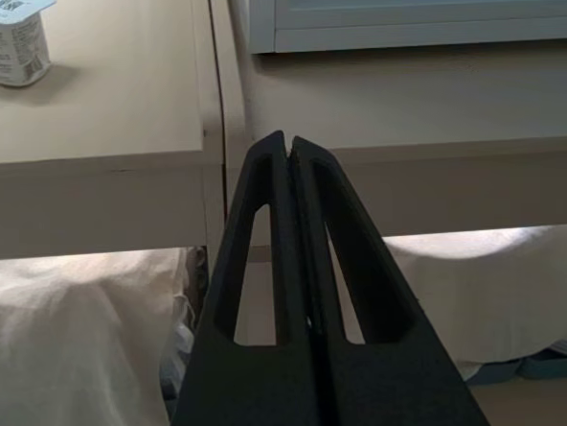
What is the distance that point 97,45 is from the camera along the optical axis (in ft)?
1.834

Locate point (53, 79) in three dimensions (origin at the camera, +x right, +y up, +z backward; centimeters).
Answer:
(-19.6, 11.3, -51.2)

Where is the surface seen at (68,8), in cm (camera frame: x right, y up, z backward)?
(-22.2, 21.1, -62.1)

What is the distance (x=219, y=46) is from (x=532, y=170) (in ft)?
0.873

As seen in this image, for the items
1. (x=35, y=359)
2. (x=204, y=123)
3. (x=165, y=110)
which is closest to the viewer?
(x=204, y=123)

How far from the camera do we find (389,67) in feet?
1.779

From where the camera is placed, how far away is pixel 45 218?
0.465 m

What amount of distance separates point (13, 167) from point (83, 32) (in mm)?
206

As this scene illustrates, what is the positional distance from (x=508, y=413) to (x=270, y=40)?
624 mm

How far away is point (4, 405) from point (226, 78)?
0.520 m

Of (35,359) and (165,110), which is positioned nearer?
(165,110)

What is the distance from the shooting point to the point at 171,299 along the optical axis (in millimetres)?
757

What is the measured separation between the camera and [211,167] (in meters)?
0.458

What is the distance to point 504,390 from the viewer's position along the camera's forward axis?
0.893 m

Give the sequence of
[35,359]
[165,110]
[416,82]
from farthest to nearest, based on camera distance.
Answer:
[35,359], [416,82], [165,110]

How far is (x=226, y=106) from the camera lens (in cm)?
44.2

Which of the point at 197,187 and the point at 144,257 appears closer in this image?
the point at 197,187

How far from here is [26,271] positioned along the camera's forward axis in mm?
729

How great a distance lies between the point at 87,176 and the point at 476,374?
0.633 meters

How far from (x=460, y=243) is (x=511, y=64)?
25.7 cm

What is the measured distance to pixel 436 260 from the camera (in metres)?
0.740

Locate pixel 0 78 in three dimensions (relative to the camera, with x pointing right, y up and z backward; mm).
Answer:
(-233, 111, -494)

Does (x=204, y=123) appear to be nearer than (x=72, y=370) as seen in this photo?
Yes
